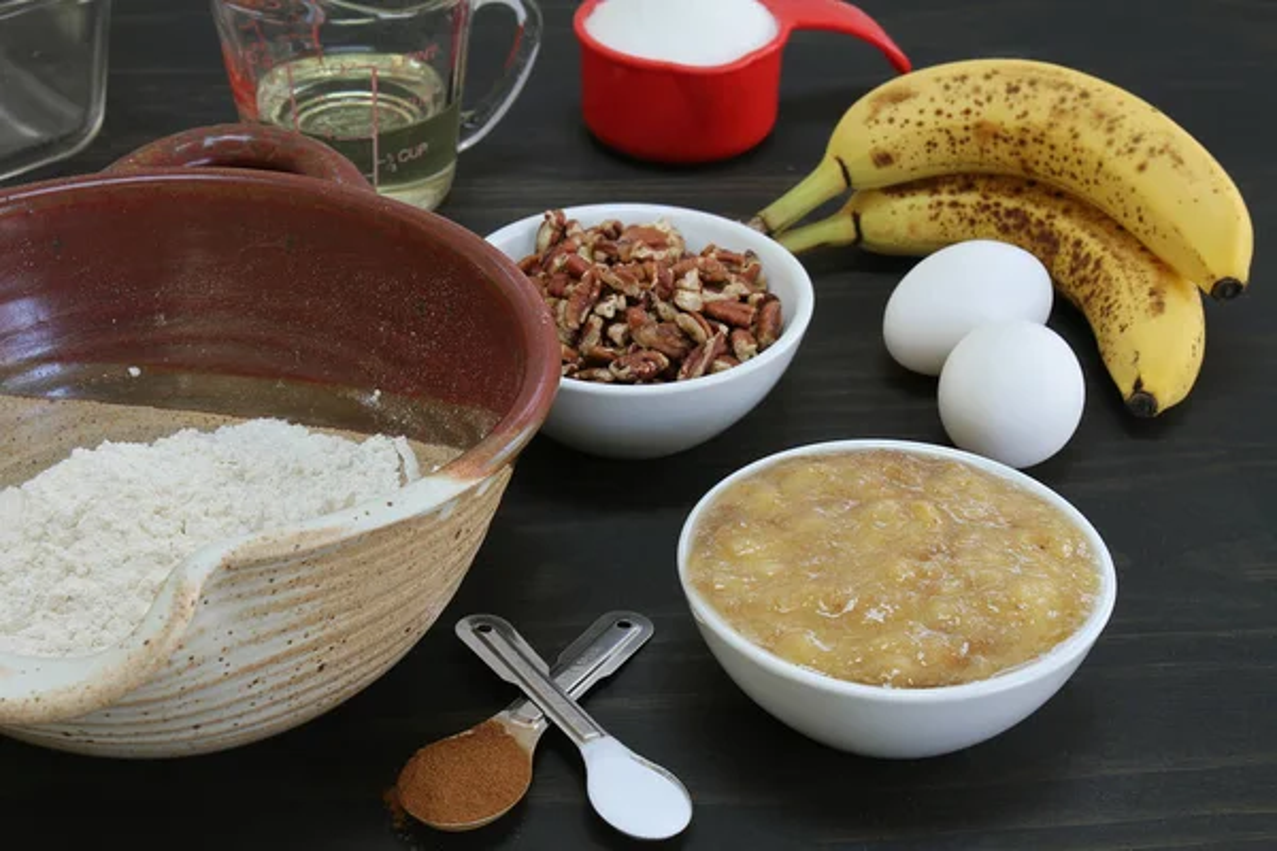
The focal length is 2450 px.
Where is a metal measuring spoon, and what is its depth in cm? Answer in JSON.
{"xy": [531, 718], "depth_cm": 66.7}
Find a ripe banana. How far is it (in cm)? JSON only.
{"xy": [1043, 149], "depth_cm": 87.0}
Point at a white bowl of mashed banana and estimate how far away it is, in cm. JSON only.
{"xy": [892, 594], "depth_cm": 65.5}
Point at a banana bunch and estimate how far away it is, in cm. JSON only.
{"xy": [1043, 201], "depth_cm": 88.7}
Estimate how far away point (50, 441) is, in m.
0.733
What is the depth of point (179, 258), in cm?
74.8
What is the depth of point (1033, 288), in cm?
82.7
